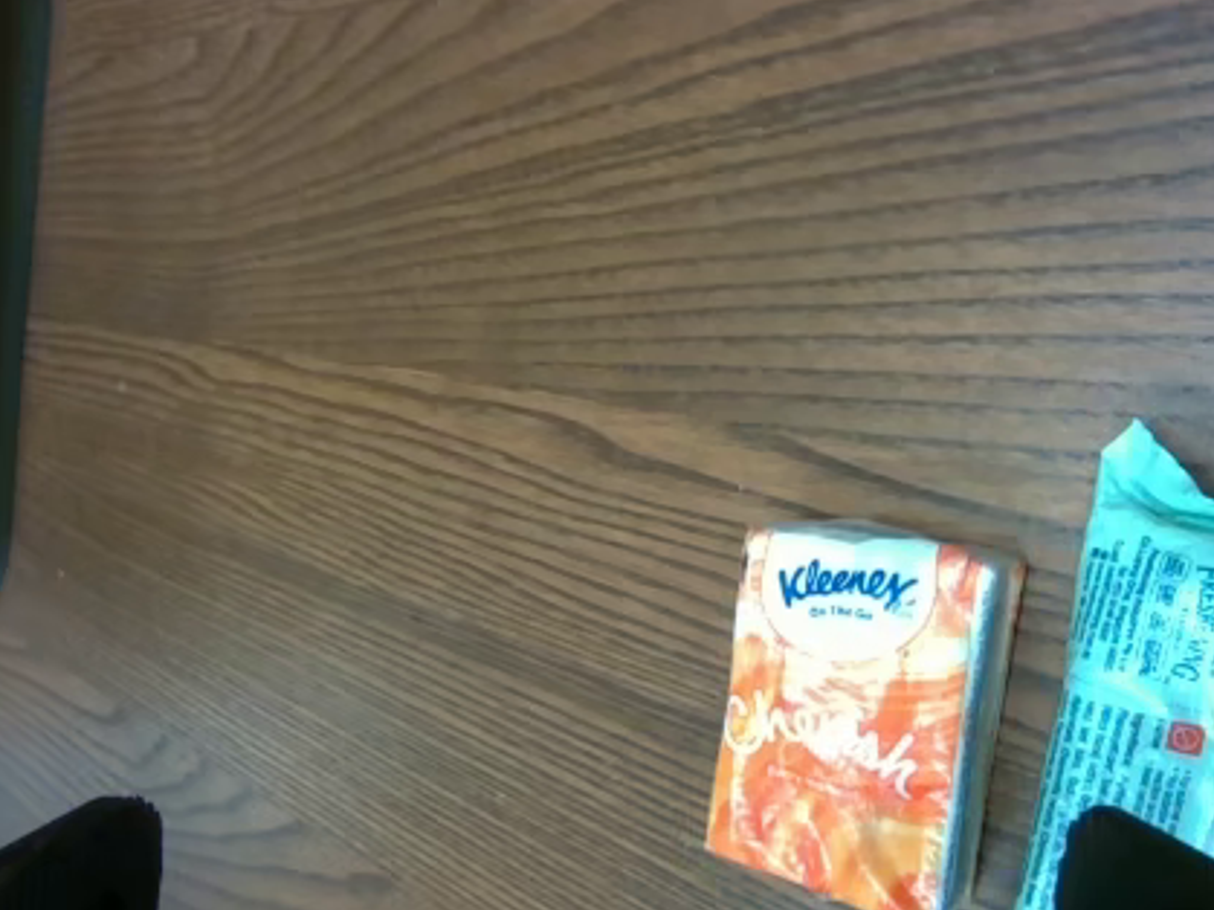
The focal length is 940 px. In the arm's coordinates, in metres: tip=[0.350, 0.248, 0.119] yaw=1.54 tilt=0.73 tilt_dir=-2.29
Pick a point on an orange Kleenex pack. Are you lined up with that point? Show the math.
Orange Kleenex pack: pixel (876, 610)
Where the gripper would land if lowered vertically: (916, 696)
Gap right in the picture ≈ -0.008 m
Gap up in the picture ≈ 0.016 m
Picture right, in the arm's axes = (cos(yaw), sin(yaw)) = (cos(1.54), sin(1.54)) = (0.031, 1.000)
Picture up, in the arm's axes = (-sin(yaw), cos(yaw)) = (-1.000, 0.031)
Move = gap right × picture right + gap up × picture up = -0.008 × (0.031, 1.000) + 0.016 × (-1.000, 0.031) = (-0.016, -0.008) m
New position = tip + move = (0.350, 0.248) + (-0.016, -0.008) = (0.334, 0.240) m
Length of the move = √((-0.016)² + (-0.008)²) = 0.018 m
Lined up (within 0.02 m)? 0.018 < 0.02, so yes
